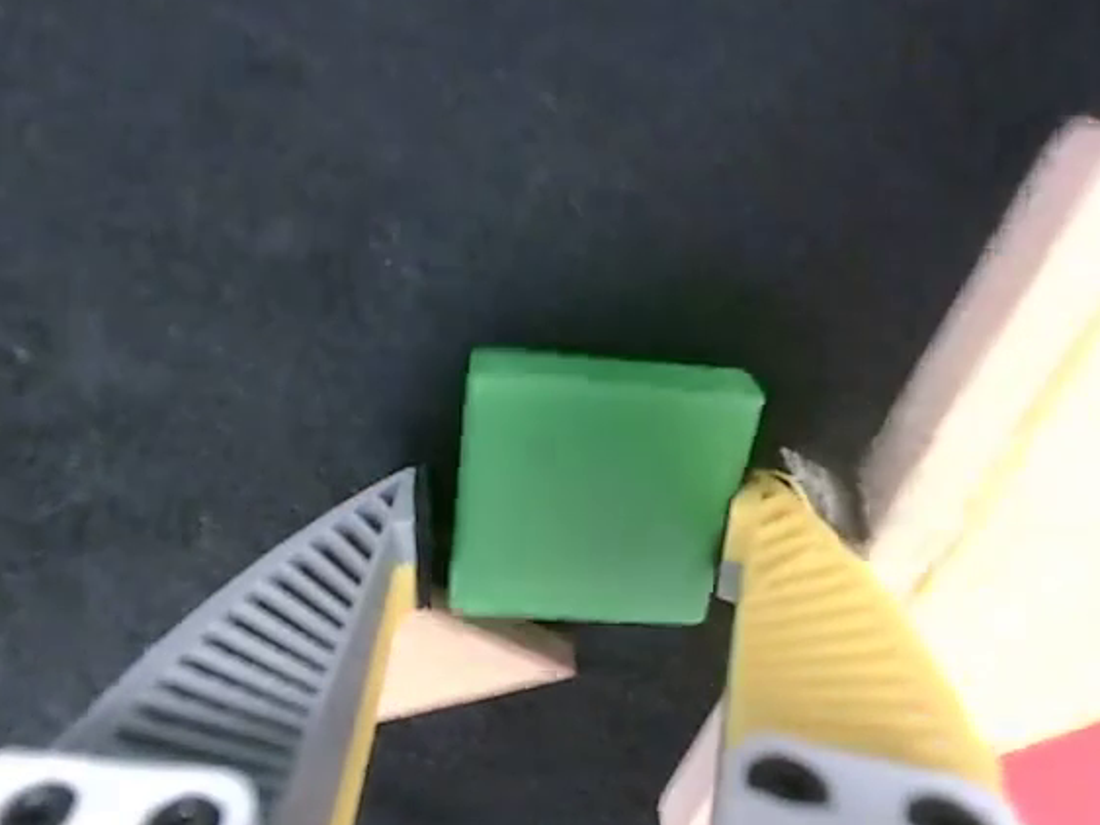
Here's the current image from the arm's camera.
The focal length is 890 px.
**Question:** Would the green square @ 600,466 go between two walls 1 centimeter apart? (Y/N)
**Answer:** N

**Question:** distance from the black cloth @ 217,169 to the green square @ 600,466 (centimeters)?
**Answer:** 5.6 centimeters

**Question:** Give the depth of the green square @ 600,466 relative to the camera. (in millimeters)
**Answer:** 107 millimeters

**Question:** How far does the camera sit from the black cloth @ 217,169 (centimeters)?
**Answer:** 10.0 centimeters

